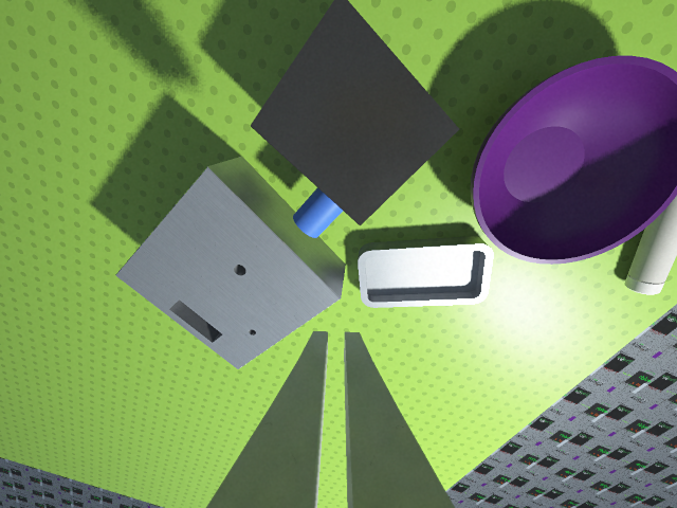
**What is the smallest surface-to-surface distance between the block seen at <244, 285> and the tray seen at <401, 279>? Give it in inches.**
0.4

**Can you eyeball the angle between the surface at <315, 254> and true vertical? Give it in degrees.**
0

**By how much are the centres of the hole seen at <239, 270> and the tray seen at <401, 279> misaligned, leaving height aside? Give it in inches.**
4.3

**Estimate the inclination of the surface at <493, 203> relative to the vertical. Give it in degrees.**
51

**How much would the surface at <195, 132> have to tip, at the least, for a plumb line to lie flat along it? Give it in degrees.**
90

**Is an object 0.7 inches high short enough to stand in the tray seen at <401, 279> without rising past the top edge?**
no

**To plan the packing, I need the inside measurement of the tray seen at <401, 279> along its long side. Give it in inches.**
2.9

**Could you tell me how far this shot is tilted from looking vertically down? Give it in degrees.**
26

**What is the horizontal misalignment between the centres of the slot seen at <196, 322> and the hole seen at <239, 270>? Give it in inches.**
2.0

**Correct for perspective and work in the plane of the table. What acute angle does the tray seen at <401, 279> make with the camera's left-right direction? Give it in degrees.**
6

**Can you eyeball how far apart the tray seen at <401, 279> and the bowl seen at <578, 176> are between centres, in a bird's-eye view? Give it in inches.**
3.5

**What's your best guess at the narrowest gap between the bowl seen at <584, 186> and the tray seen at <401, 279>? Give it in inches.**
0.4

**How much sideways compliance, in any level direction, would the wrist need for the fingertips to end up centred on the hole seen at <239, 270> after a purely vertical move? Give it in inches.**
2.4

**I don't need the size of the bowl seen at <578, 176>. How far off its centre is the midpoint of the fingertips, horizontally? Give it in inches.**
4.5

